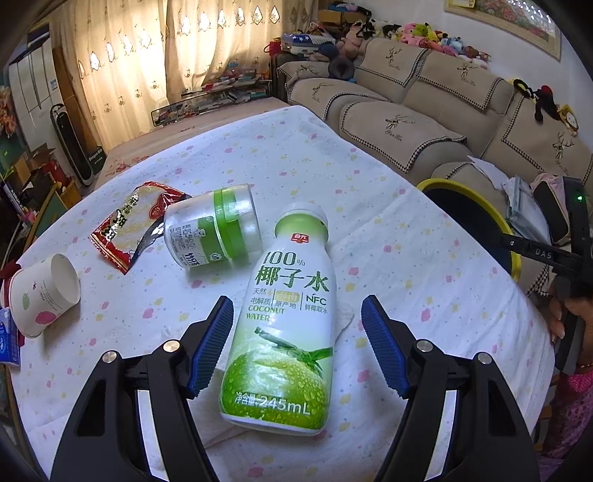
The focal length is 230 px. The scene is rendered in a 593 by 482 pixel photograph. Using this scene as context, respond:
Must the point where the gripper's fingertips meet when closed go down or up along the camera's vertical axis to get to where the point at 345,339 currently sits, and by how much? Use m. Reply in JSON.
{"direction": "down", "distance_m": 0.030}

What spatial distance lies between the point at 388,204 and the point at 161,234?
0.24 m

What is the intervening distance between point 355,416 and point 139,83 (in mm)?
2848

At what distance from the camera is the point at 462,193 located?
13.31 inches

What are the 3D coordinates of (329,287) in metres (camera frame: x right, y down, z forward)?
(0.018, 0.022, 0.116)

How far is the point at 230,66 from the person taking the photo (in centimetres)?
188.7

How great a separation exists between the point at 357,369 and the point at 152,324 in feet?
0.50

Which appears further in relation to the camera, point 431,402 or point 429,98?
point 429,98

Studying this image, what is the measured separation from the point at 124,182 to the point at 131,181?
12 millimetres

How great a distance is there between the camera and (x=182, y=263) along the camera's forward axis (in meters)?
0.16

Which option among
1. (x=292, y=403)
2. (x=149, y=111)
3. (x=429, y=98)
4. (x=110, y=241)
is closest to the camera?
(x=292, y=403)

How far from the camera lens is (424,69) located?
1.06m

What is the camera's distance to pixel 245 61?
190.4 cm

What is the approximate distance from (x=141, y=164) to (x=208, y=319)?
0.26 meters

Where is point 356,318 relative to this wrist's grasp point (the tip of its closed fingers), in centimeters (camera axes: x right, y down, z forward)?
(4.5, 1.8, 2.3)

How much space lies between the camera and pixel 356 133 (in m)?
1.17

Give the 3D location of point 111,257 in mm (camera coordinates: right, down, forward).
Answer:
(-180, 12, 170)

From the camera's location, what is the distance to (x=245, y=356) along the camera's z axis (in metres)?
0.09

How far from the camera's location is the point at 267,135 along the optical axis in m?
0.29

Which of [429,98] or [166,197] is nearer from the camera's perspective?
[166,197]

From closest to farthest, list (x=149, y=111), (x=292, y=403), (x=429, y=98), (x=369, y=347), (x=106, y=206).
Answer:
(x=292, y=403), (x=369, y=347), (x=106, y=206), (x=429, y=98), (x=149, y=111)

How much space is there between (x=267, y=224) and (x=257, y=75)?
8.453 ft

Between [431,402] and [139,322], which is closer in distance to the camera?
[431,402]

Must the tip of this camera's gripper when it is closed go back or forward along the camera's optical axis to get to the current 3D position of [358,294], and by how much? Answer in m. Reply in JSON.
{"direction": "forward", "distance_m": 0.035}

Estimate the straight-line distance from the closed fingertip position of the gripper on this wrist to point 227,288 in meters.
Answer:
0.06

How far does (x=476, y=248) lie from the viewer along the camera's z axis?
0.632 ft

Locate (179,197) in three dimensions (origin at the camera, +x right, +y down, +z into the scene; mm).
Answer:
(-118, -49, 211)
